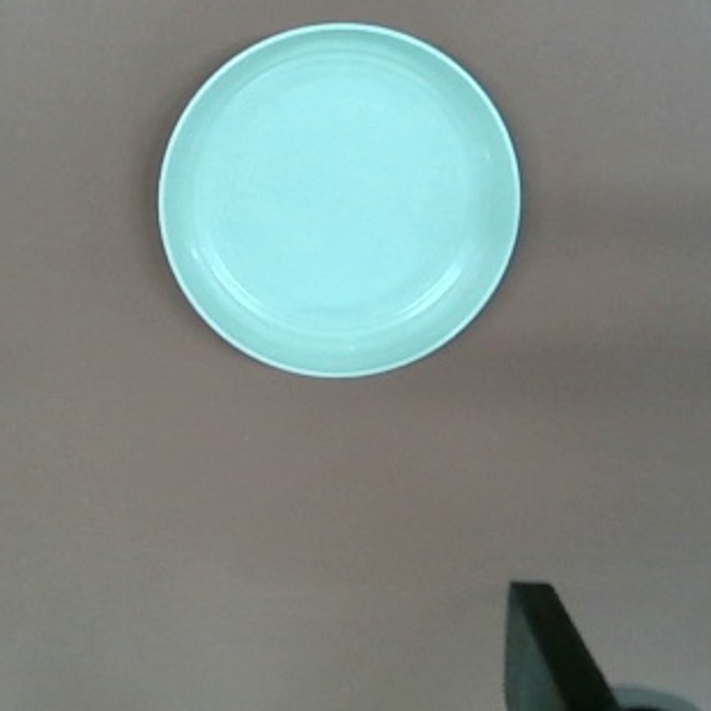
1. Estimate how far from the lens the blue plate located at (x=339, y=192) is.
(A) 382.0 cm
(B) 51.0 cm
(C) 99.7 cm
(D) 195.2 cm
(B)
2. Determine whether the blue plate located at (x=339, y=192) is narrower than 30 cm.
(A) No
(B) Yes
(B)
